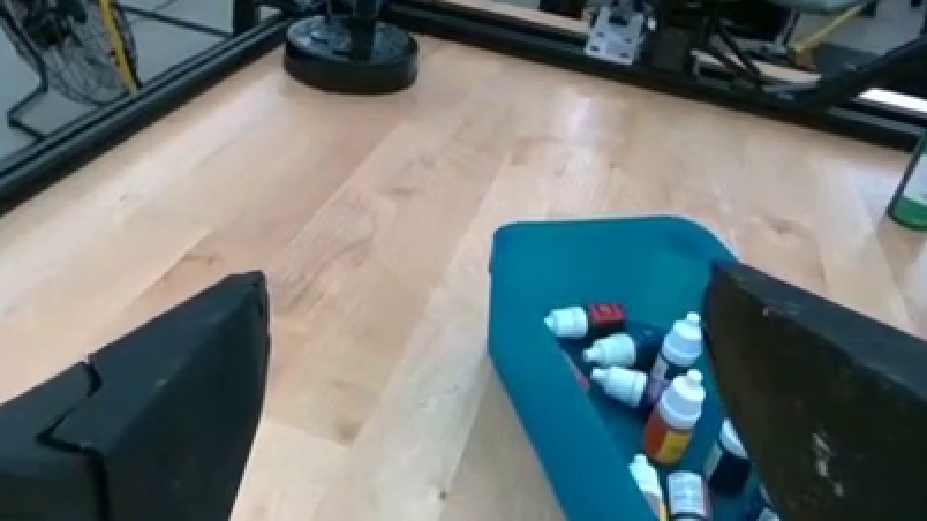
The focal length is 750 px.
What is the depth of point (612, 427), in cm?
36.0
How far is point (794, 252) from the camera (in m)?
0.524
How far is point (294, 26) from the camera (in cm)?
71.1
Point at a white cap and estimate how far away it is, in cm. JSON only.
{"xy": [679, 404], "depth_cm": 33.2}
